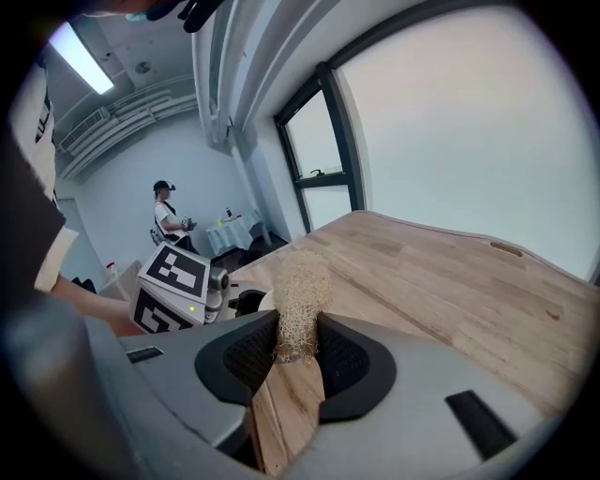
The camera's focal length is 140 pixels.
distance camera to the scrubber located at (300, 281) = 106 millimeters
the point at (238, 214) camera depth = 2201 millimeters
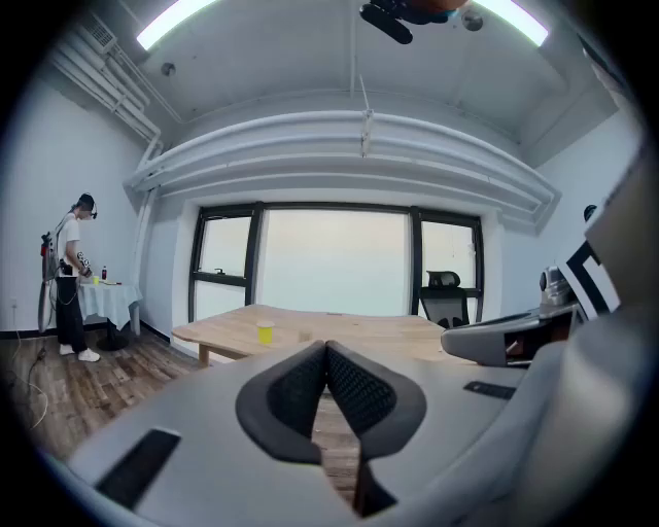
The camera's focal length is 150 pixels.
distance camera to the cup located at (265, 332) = 556 millimeters
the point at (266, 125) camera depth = 792 millimeters
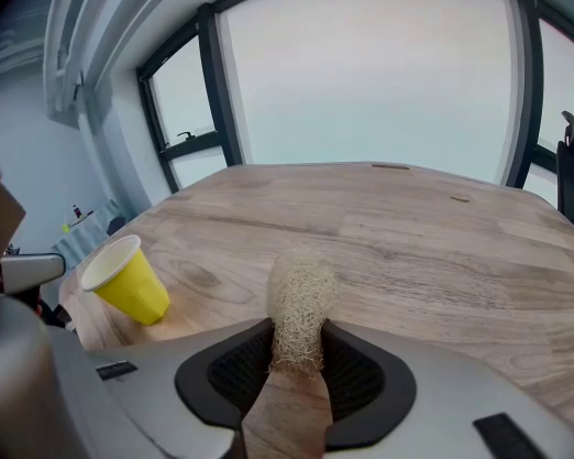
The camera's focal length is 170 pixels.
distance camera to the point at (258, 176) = 502 millimeters
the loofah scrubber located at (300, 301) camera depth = 99 millimeters
